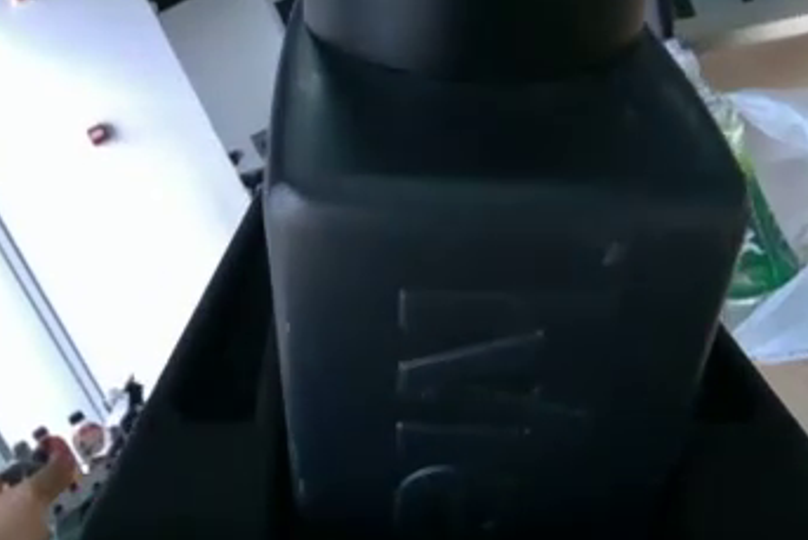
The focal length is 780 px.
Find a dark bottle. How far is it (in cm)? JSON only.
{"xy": [507, 192], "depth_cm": 5.6}
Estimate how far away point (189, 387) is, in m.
0.080
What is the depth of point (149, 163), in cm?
358.8
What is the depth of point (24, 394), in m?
3.349
